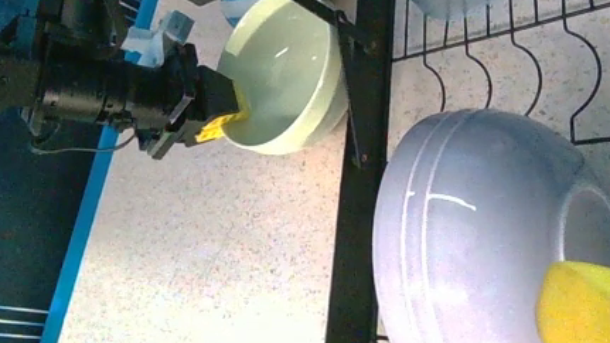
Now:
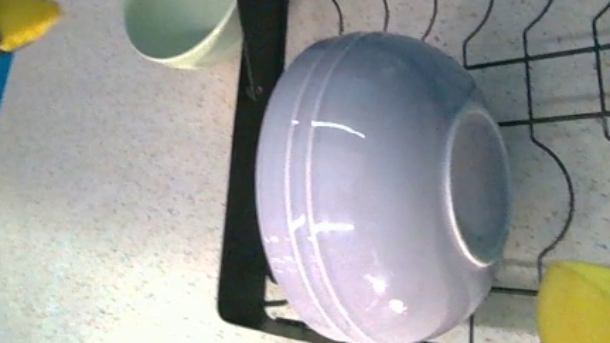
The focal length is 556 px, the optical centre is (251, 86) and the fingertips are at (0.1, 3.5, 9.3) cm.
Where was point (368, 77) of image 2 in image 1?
[478, 153]
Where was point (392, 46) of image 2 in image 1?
[501, 123]
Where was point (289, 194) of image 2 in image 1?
[405, 262]
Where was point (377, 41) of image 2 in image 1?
[485, 119]
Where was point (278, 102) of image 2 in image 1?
[392, 174]
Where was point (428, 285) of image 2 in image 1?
out of view
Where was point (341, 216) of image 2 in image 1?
[455, 285]
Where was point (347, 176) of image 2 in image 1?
[460, 246]
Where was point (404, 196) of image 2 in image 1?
[517, 269]
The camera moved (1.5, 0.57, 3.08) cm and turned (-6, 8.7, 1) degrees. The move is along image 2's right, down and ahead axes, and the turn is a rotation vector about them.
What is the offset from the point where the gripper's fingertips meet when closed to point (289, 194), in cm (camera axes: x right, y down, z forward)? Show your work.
Same point in image 1: (405, 262)
Lens distortion: small
With the camera's turn undone = (405, 262) rotated by (6, -8.7, -1) degrees = (317, 194)
Parallax in x = 317 - 289 = 28 px
Pixels from centre = 317 - 251 = 66 px
Depth = (focal length × move right - pixels from centre × move ahead) / parallax = (556 × 1.5 - 66 × 3.08) / 28 = (834 - 203.28) / 28 = 630.72 / 28 = 22.5 cm
Right of the camera = (x - centre x) × depth / focal length = (289 - 251) × 22.5 / 556 = 1.5 cm
Down from the camera = (y - centre y) × depth / focal length = (194 - 86) × 22.5 / 556 = 4.4 cm
Offset = (right, down, depth) - fingertips = (1.5, 4.4, 22.5) - (0.1, 3.5, 9.3) = (1.4, 0.9, 13.2) cm
Would the fingertips close on that exact spot? no
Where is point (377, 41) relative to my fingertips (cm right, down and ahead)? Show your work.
Same point in image 1: (485, 119)
Lens distortion: small
With the camera's turn undone = (485, 119) rotated by (6, -8.7, -1) degrees = (391, 57)
Parallax in y = 57 - 41 = 16 px
Pixels from centre = 57 - 86 = -29 px
Depth = (focal length × move down - pixels from centre × move ahead) / parallax = (556 × 0.57 - (-29) × 3.08) / 16 = (316.92 - (-89.32)) / 16 = 406.24 / 16 = 25.4 cm
Right of the camera = (x - centre x) × depth / focal length = (377 - 251) × 25.4 / 556 = 5.8 cm
Down from the camera = (y - centre y) × depth / focal length = (41 - 86) × 25.4 / 556 = -2.1 cm
Offset = (right, down, depth) - fingertips = (5.8, -2.1, 25.4) - (0.1, 3.5, 9.3) = (5.7, -5.6, 16.1) cm
Would the fingertips close on that exact spot? no
